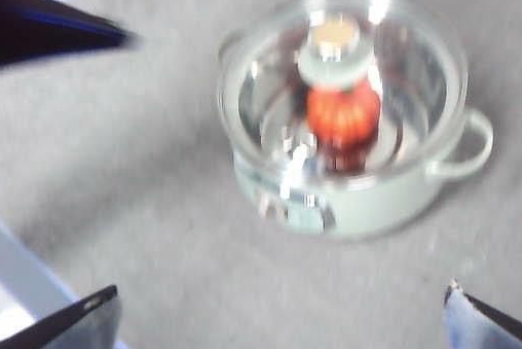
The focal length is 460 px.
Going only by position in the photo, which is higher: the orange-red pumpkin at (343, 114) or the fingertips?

The orange-red pumpkin at (343, 114).

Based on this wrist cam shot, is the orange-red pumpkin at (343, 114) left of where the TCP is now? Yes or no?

No.

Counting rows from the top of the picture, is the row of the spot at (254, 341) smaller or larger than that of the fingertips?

Larger.

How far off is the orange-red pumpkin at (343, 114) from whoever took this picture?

Approximately 18.6 inches.

